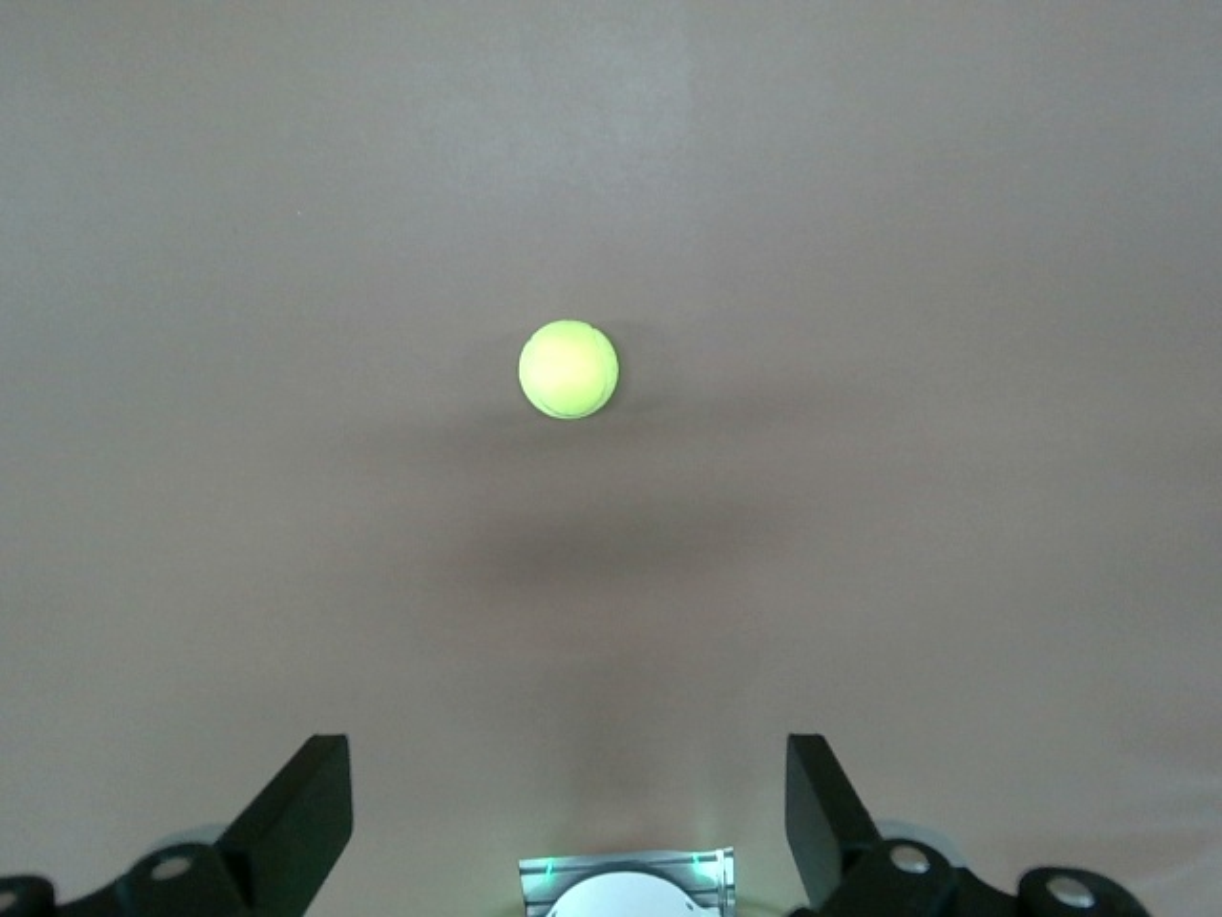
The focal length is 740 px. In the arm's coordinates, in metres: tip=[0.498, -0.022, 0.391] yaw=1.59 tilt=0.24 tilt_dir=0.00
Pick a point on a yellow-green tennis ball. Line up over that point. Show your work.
Yellow-green tennis ball: at (566, 367)
Spot straight below the gripper: (602, 393)
Error right in the picture: about -0.023 m
Error up in the picture: about 0.019 m
Picture right, in the arm's axes = (cos(yaw), sin(yaw)) = (cos(1.59), sin(1.59)) = (-0.019, 1.000)
Picture up, in the arm's axes = (-sin(yaw), cos(yaw)) = (-1.000, -0.019)
Move = error right * picture right + error up * picture up = -0.023 * (-0.019, 1.000) + 0.019 * (-1.000, -0.019) = (-0.019, -0.023) m
Target = tip + move = (0.498, -0.022) + (-0.019, -0.023) = (0.479, -0.045) m
Distance to move = sqrt((-0.019)^2 + (-0.023)^2) = 0.030 m
Lined up before the move (within 0.02 m)? 0.030 >= 0.02, so no
